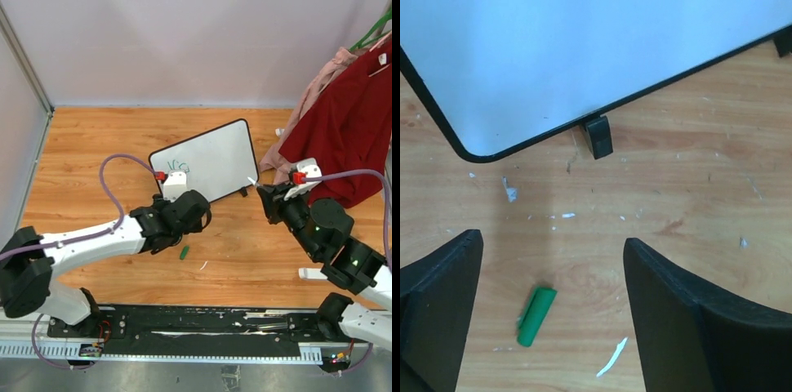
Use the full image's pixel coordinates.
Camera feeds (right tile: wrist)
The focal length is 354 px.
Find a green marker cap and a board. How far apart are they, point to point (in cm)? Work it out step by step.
Green marker cap: pixel (536, 315), depth ≈ 23.2 cm
Board: pixel (568, 57), depth ≈ 17.3 cm
Difference in the image plane ≈ 14.7 cm
Depth difference = 23.2 − 17.3 = 5.9 cm
Total distance = √(difference in the image plane² + depth difference²) = √(14.7² + 5.9²) = 15.8 cm
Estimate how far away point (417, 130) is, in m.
0.23
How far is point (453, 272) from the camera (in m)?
0.11
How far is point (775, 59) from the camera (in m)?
0.25
